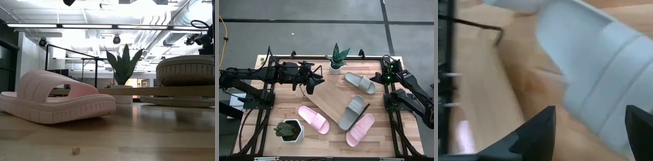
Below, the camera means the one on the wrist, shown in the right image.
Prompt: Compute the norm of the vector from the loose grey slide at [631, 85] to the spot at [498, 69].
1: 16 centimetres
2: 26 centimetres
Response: 2

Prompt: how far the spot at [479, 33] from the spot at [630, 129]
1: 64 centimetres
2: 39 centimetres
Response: 2

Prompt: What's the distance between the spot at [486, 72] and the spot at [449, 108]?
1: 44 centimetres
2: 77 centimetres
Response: 1

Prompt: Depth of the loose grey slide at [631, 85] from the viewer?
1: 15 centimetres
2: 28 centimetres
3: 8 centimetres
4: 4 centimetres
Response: 1

